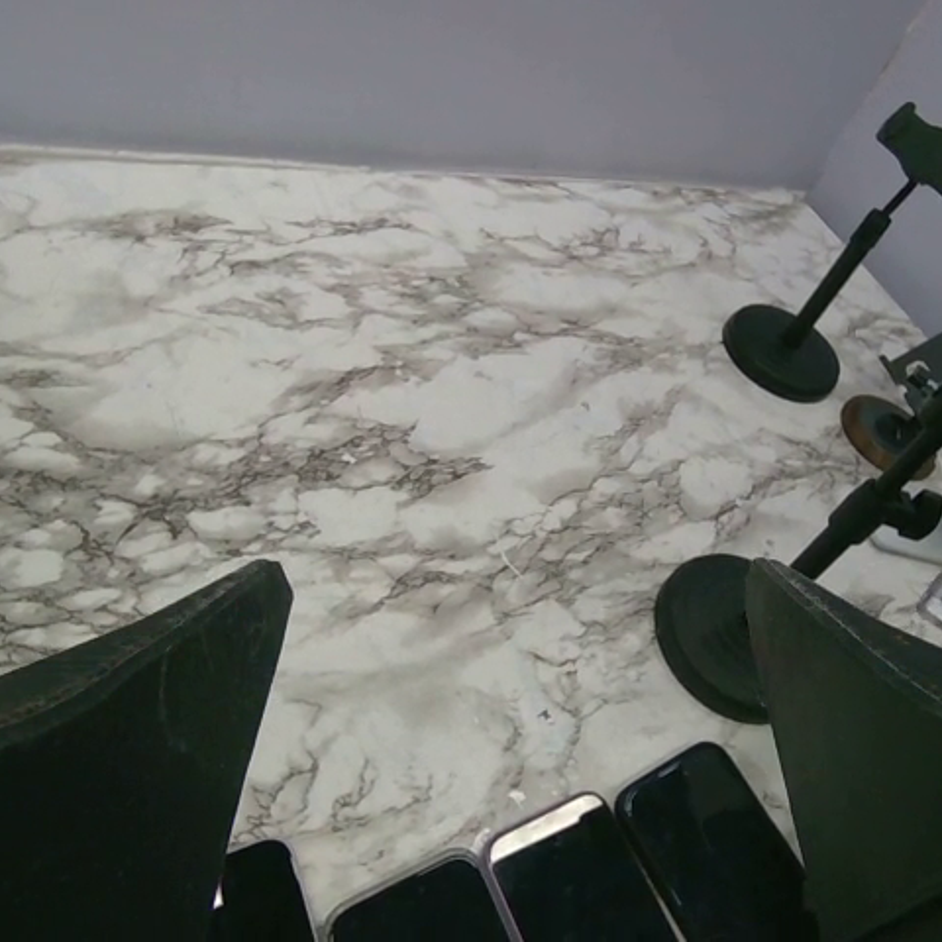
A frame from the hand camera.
- sideways offset the black phone located at 438,903 vs gripper
- 4.3 cm to the left, approximately.
